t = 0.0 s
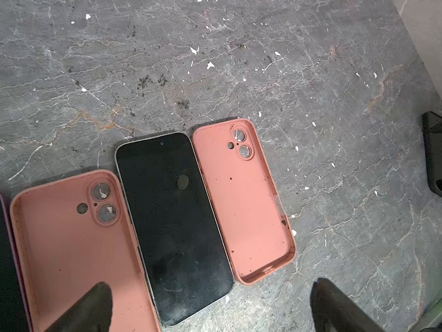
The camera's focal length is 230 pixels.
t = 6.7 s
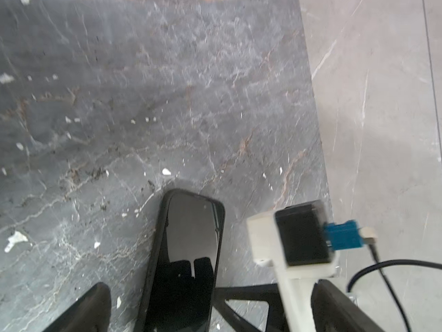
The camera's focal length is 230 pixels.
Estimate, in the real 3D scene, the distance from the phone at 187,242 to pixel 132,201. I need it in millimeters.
Roughly 68 mm in a straight line.

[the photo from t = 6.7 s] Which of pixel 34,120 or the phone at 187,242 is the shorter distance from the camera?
Pixel 34,120 is in front.

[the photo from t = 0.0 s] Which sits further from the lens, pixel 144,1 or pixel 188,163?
Pixel 144,1 is farther.

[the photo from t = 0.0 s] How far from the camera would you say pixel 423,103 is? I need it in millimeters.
453 mm or so.

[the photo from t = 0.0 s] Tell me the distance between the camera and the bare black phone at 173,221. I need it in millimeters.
Estimated at 203 mm.

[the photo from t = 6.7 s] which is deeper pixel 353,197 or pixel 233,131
That's pixel 353,197.

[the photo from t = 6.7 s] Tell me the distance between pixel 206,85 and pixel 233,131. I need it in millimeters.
Best guess: 61 mm.

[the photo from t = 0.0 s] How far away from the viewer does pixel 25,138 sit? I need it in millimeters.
Depth: 180 mm.

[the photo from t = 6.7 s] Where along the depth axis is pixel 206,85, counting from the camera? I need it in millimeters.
Estimated at 259 mm.

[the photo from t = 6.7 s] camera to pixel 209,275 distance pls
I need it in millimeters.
It's 238 mm away.

